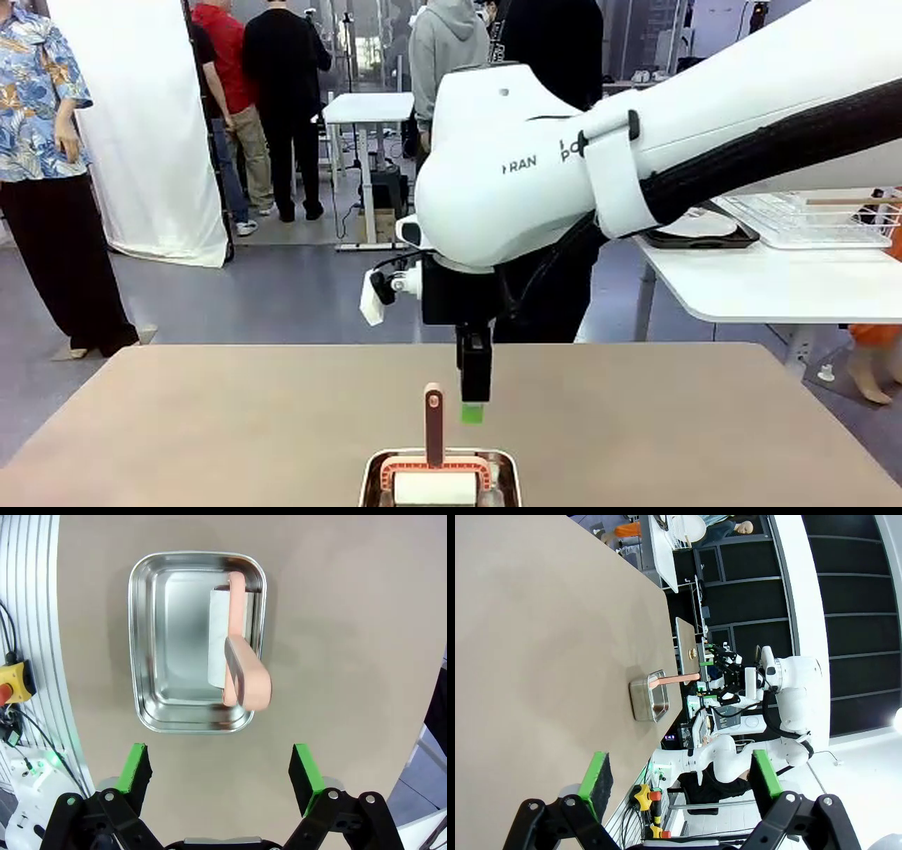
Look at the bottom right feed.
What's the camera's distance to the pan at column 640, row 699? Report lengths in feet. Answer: 2.0 feet
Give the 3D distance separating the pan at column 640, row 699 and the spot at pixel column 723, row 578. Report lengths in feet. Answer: 11.9 feet
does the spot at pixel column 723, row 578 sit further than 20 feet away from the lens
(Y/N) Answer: N
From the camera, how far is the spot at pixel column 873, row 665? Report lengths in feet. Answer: 11.1 feet
